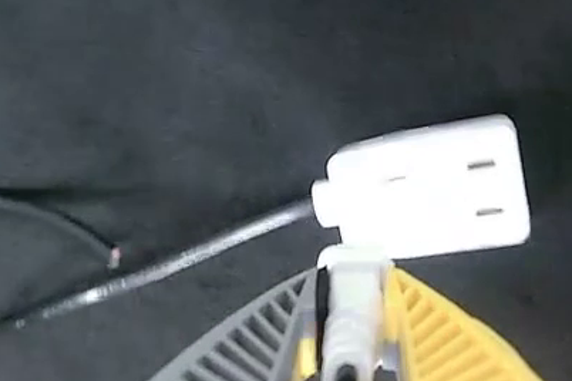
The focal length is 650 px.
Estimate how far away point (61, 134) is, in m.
0.19
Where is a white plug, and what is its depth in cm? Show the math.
Pixel: (434, 189)
Edges: (315, 210), (522, 177)
Size in the image = sqrt((522 - 315)**2 + (210 - 177)**2) = 210 px
Actual size ~ 5.6 cm
Distance = focal length * actual size / size in the image = 650 * 5.6 / 210 = 17.3 cm
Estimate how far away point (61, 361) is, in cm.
21.4
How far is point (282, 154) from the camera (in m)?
0.19
